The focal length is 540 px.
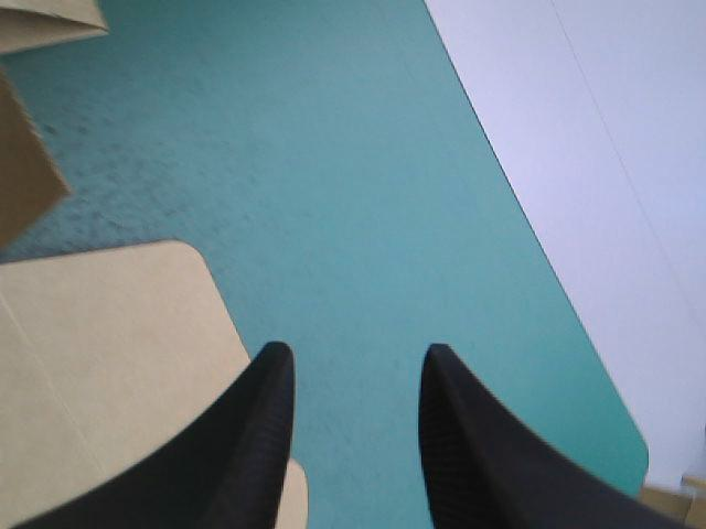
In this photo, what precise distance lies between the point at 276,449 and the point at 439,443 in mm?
30

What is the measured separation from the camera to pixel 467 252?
0.48m

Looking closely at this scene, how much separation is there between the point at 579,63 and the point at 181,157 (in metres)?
0.47

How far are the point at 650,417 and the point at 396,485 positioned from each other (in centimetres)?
39.0

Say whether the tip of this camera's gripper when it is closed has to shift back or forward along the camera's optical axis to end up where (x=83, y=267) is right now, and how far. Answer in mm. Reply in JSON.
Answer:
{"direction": "forward", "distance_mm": 171}

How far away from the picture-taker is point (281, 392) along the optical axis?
0.331ft

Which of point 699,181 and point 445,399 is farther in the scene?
point 699,181

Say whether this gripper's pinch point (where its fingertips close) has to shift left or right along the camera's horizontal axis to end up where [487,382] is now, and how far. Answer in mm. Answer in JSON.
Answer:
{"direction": "right", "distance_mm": 119}

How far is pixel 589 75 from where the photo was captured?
609 mm

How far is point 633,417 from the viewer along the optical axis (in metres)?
0.62

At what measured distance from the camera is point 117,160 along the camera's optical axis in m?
0.31

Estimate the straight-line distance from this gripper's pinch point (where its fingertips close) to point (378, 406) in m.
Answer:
0.31

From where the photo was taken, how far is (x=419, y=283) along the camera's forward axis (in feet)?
1.46

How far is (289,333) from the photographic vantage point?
0.37m

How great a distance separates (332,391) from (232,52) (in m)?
0.24

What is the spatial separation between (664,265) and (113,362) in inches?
25.70

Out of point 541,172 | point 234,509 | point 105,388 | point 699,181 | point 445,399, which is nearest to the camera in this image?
point 234,509

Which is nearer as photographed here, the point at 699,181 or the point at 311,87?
the point at 311,87

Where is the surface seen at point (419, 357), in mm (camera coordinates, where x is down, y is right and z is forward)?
(96, 55, 441)

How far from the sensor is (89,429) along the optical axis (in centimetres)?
29.1

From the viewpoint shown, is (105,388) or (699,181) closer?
(105,388)

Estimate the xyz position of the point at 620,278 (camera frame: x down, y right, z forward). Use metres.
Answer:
(0.045, 0.306, 0.625)

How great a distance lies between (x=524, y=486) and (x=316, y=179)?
329mm

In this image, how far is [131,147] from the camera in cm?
31.2

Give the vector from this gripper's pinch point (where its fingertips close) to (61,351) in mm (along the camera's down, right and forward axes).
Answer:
(26, -152, 162)

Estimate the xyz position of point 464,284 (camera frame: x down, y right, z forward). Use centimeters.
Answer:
(4.1, 10.0, 47.8)

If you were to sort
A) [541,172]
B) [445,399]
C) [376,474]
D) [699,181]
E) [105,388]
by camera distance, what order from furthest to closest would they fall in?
[699,181]
[541,172]
[376,474]
[105,388]
[445,399]
